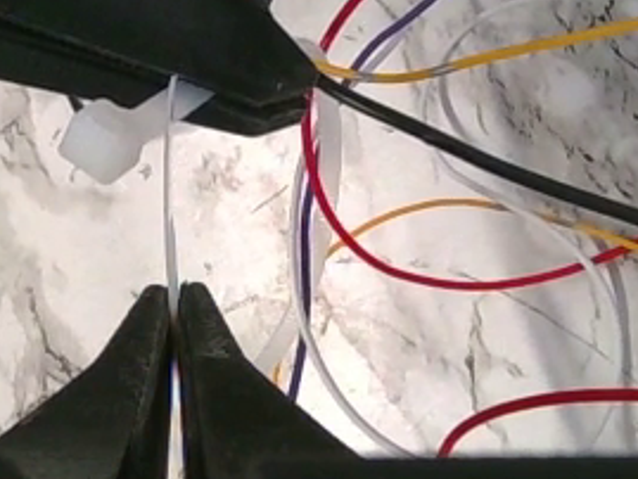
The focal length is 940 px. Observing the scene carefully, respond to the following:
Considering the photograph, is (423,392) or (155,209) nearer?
(423,392)

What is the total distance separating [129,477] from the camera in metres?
0.075

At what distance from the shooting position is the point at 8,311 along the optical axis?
0.296 meters

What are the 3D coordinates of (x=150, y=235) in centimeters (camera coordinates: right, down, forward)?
(-5.0, -0.1, 27.1)

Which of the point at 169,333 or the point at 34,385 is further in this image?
the point at 34,385

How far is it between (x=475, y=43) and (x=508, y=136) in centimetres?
2.4

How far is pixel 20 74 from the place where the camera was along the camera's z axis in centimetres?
12.1

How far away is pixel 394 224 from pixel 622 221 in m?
0.053

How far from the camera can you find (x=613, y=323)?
21.0 cm

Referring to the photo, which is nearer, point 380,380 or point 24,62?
point 24,62

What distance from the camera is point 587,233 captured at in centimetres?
21.4

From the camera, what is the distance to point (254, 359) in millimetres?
252

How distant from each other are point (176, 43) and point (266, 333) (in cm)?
14.1

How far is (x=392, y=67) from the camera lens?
0.239m

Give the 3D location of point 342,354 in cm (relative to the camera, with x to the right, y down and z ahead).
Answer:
(0.5, 2.9, 24.0)

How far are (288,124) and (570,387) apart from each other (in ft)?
0.355

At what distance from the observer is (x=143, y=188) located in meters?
0.274

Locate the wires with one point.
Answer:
(499,55)
